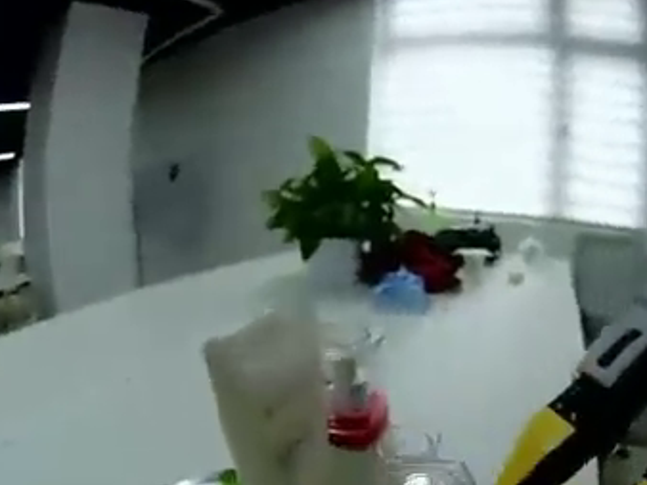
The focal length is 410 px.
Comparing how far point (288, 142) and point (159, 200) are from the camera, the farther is point (159, 200).
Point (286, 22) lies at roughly 265 centimetres from the camera.
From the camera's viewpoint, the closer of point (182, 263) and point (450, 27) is point (450, 27).
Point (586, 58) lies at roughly 179 centimetres from the camera.
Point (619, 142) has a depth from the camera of 175 centimetres.
